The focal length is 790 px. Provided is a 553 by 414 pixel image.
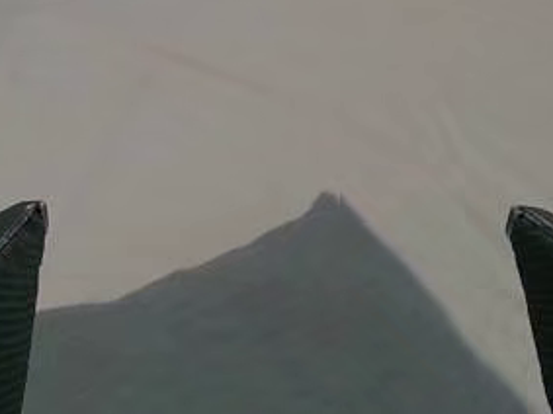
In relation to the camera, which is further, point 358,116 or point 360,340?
point 358,116

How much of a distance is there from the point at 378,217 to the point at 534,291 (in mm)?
491

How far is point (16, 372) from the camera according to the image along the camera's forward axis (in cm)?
9.5

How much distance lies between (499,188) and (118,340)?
366 mm

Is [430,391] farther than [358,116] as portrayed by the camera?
No

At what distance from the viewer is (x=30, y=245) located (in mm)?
105

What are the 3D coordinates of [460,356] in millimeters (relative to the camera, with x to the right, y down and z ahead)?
(94, 76, 430)

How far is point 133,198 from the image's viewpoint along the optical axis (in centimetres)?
57.1

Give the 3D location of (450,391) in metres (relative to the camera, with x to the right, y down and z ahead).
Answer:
(0.084, 0.089, 0.408)

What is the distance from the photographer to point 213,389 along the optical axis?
0.38 m

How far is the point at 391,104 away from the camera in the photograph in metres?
0.69

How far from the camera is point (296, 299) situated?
428mm

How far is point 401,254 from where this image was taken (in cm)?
58.2

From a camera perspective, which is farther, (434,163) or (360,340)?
(434,163)

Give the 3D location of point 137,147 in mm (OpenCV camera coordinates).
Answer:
(-108, -46, 605)

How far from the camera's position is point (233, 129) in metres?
0.64

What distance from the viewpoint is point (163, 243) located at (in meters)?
0.55

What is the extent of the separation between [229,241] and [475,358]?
0.629ft

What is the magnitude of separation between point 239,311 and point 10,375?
327 mm

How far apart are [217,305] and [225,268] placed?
33 millimetres

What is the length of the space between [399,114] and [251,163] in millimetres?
152
